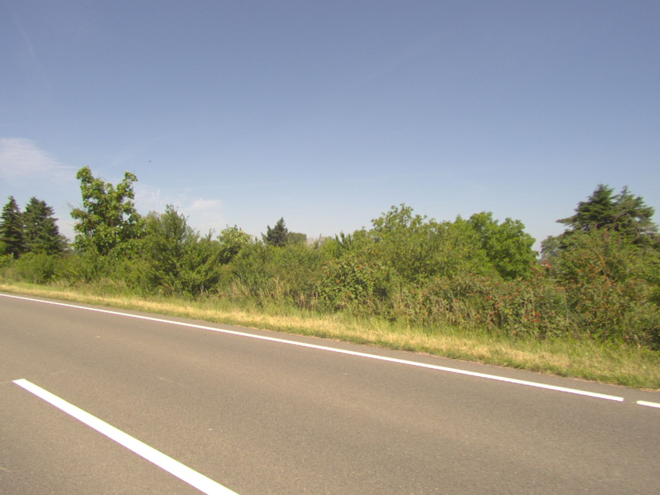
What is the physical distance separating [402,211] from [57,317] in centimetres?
3376

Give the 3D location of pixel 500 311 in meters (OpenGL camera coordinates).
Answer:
(3.33, -1.23, -8.74)

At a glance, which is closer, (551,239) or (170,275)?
(170,275)

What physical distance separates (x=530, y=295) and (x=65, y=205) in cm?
2084

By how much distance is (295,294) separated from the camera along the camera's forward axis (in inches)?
473

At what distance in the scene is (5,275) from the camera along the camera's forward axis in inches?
1025

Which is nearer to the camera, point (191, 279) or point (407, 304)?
point (407, 304)

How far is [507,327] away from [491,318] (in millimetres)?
392

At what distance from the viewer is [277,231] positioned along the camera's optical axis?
7455 centimetres

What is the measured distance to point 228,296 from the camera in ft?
46.0

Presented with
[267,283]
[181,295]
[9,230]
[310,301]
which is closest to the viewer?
[310,301]

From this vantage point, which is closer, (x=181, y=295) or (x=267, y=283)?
(x=267, y=283)

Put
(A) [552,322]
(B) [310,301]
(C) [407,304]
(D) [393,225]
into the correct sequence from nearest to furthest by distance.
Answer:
(A) [552,322], (C) [407,304], (B) [310,301], (D) [393,225]

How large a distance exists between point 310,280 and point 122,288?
8.41 metres

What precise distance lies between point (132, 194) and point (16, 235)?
60281 mm

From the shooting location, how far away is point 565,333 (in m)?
8.50

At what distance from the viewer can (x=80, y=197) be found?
808 inches

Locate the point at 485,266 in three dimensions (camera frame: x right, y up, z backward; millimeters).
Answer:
(4412, -540, -12714)

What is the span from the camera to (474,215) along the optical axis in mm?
47638

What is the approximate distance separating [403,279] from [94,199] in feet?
56.7

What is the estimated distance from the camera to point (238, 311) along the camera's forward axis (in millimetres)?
11657

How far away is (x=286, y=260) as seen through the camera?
14.5m

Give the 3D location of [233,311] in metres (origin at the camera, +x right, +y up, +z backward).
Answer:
(-2.73, -1.76, -11.97)
